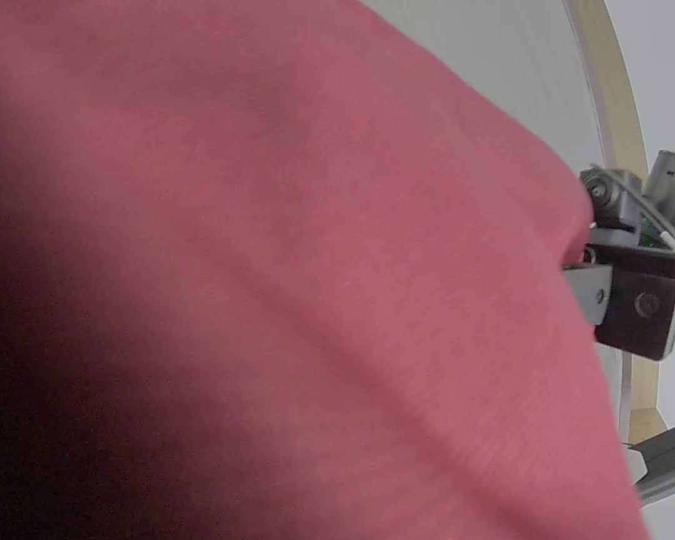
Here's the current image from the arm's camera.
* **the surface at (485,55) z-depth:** 32.4 cm
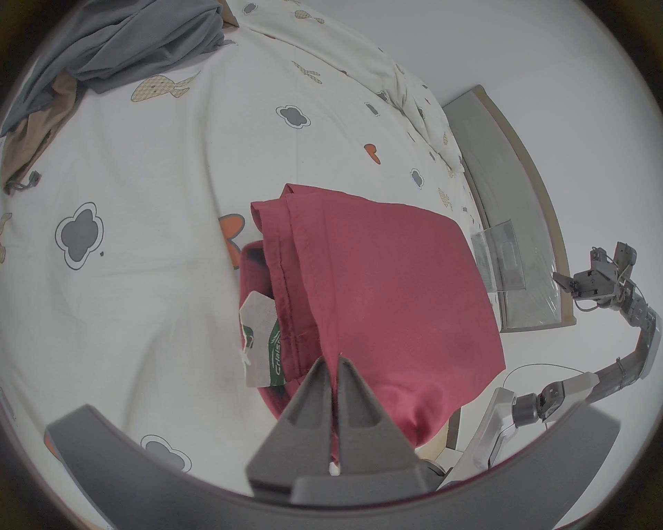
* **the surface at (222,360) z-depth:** 10.2 cm
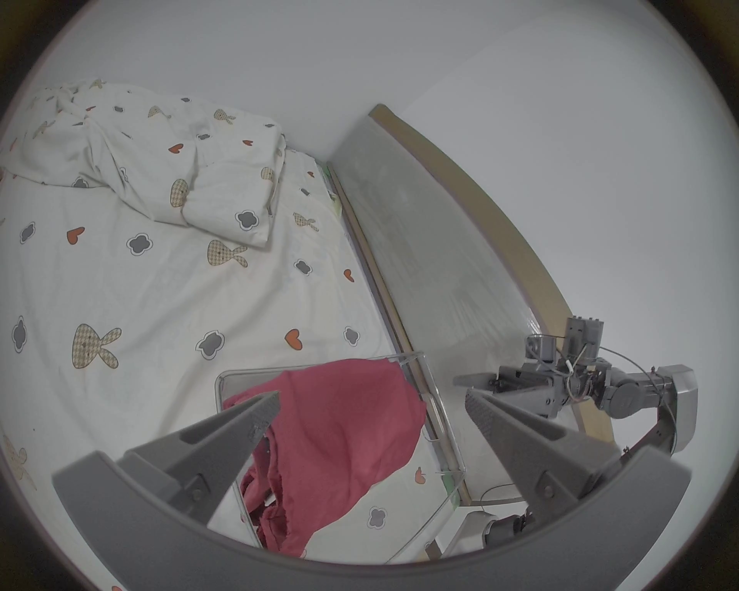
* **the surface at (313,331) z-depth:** 38.1 cm
